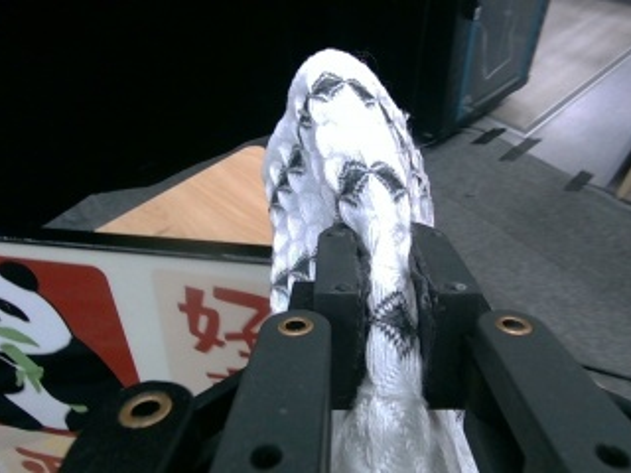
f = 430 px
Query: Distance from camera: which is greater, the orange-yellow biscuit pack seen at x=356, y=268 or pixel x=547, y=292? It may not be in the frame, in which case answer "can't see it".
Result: can't see it
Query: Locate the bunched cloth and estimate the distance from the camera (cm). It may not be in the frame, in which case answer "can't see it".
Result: x=355, y=178, 10.6 cm
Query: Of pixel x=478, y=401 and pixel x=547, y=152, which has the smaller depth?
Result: Pixel x=478, y=401.
